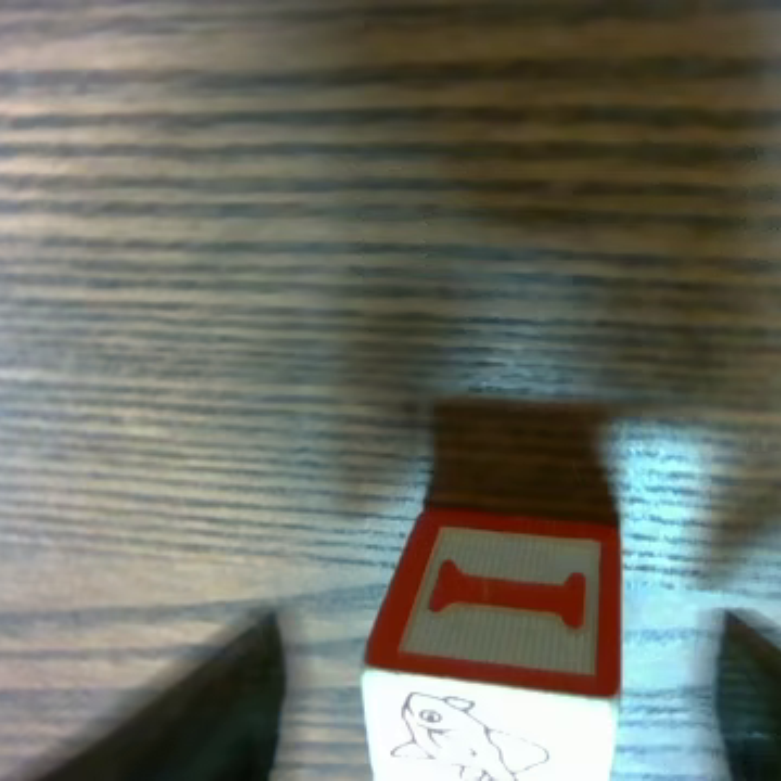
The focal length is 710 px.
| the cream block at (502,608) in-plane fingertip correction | right 0.1 cm, up 1.0 cm |
